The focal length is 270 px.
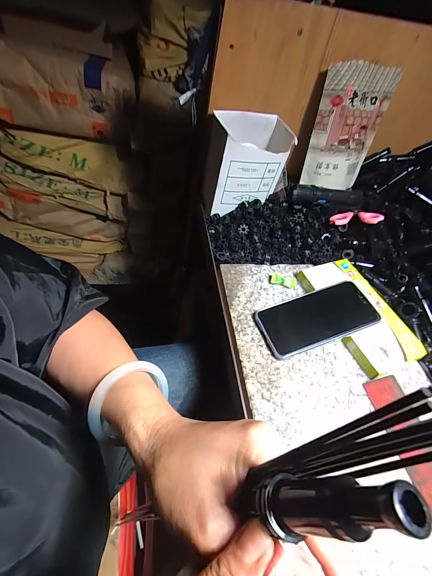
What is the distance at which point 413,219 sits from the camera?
1.753ft

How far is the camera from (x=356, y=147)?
51.8 cm

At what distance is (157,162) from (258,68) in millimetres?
578

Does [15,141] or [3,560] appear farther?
[15,141]

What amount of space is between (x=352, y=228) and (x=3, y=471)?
577mm

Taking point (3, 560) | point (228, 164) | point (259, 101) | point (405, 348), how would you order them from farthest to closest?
point (259, 101)
point (228, 164)
point (405, 348)
point (3, 560)

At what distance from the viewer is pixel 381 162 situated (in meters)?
0.60

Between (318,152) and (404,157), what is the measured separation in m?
0.23

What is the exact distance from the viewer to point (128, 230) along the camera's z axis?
1.21m

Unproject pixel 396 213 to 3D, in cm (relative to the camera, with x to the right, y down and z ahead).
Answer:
(34.9, -14.2, 55.1)

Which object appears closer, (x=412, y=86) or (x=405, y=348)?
(x=405, y=348)

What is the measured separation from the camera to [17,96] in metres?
0.74

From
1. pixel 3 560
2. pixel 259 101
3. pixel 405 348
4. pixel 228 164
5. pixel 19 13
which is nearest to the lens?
pixel 3 560

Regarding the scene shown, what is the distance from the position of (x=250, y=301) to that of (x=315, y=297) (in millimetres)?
93

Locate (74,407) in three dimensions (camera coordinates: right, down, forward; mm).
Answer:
(-137, 116, 256)

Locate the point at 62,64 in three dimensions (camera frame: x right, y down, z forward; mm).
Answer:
(-412, -595, 733)

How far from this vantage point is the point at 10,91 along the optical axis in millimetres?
735

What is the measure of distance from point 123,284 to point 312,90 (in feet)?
3.58

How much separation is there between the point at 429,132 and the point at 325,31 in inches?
13.21

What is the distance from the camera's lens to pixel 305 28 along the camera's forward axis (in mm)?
415

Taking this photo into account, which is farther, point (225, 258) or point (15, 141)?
point (15, 141)

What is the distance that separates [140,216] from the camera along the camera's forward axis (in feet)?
3.48

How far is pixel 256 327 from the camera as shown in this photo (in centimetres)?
37.3
